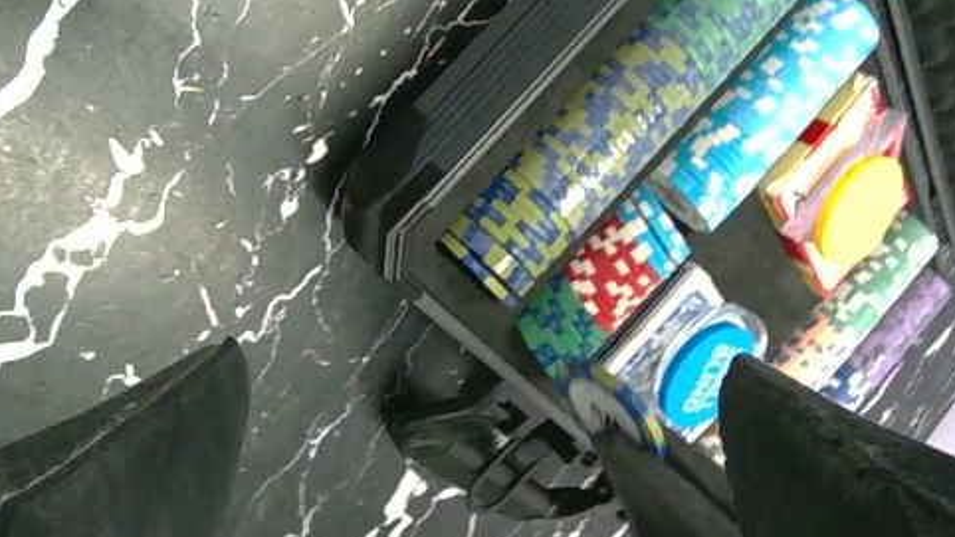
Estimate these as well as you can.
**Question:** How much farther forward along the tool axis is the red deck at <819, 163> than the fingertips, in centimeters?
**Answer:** The along-axis distance from the fingertips to the red deck at <819, 163> works out to 17.5 centimeters.

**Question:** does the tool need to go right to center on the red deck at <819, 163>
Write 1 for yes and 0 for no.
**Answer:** 1

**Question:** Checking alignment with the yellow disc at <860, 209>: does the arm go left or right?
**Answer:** Measured against the claw, the yellow disc at <860, 209> lies right.

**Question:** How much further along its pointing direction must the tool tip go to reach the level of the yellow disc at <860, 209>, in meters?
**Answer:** The remaining forward travel before the fingers are even with the yellow disc at <860, 209> is 0.163 meters.

